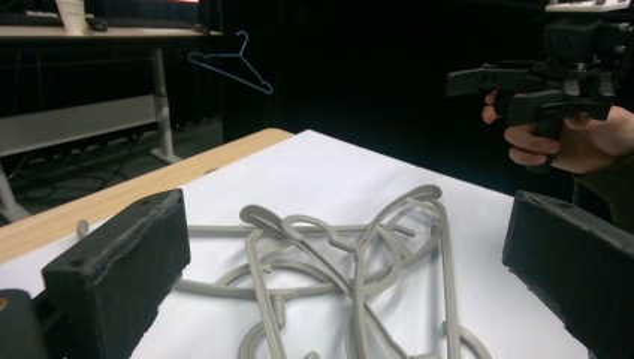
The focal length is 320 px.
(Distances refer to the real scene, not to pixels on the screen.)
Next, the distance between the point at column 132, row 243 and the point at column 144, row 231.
5 millimeters
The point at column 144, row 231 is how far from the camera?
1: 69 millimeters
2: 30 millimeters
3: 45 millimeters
1: 69 millimeters
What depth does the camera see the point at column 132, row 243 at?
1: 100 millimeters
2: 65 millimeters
2: 65 millimeters
